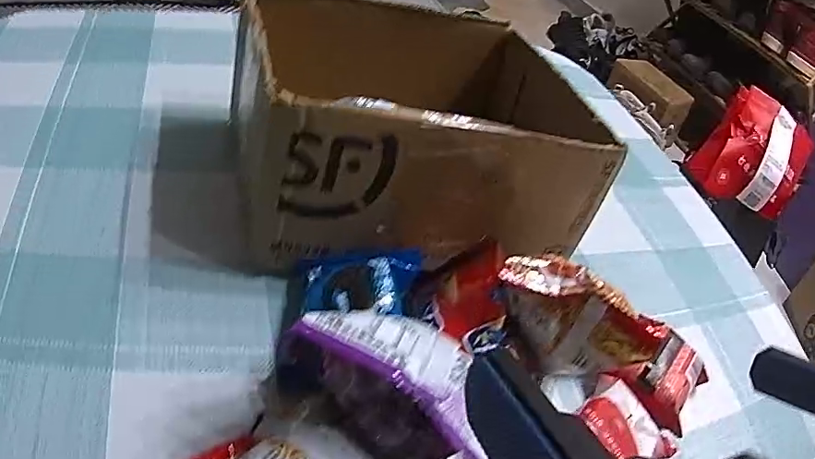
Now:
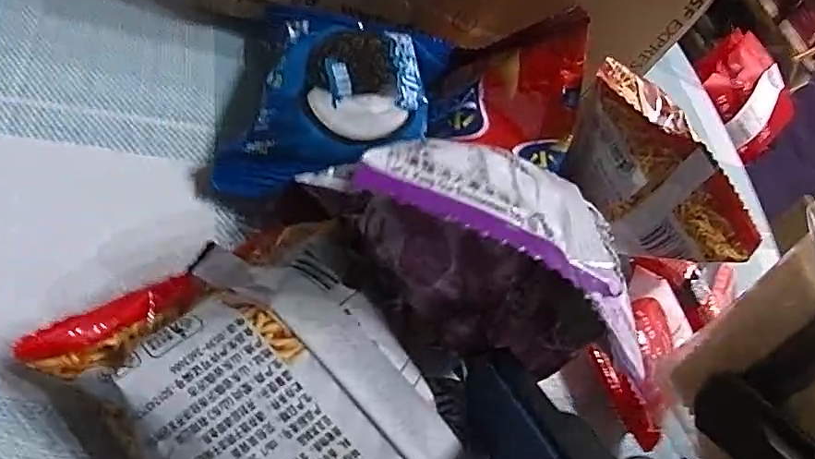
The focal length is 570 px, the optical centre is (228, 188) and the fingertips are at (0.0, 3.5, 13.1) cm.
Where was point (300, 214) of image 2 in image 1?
[311, 391]
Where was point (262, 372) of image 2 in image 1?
out of view
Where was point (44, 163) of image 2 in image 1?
[169, 384]
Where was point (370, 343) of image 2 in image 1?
[341, 449]
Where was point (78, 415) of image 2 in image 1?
out of view
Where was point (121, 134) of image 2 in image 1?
[215, 361]
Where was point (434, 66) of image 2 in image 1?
[409, 279]
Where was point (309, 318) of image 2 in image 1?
[309, 442]
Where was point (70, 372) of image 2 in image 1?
out of view
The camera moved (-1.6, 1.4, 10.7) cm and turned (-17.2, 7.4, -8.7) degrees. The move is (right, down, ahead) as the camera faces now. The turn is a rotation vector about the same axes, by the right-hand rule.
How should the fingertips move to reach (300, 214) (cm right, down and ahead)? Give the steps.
Same point in image 1: (311, 391)
Lens distortion: too large to triangulate
Estimated depth ≈ 16.3 cm
Right of the camera = (x − centre x) × depth / focal length = (300 − 228) × 16.3 / 570 = 2.1 cm
Down from the camera = (y − centre y) × depth / focal length = (214 − 188) × 16.3 / 570 = 0.7 cm
Offset = (right, down, depth) − fingertips = (2.1, 0.7, 16.3) − (0.0, 3.5, 13.1) = (2.1, -2.8, 3.2) cm
Between the fingers? no
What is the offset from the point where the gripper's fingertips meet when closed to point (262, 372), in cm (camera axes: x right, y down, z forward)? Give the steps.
Same point in image 1: out of view, so can't triangulate
Estimated depth ≈ 10.4 cm
Right of the camera = (x − centre x) × depth / focal length = (262 − 228) × 10.4 / 570 = 0.6 cm
Down from the camera = (y − centre y) × depth / focal length = (372 − 188) × 10.4 / 570 = 3.4 cm
Offset = (right, down, depth) − fingertips = (0.6, 3.4, 10.4) − (0.0, 3.5, 13.1) = (0.6, -0.1, -2.7) cm
Between the fingers? maybe
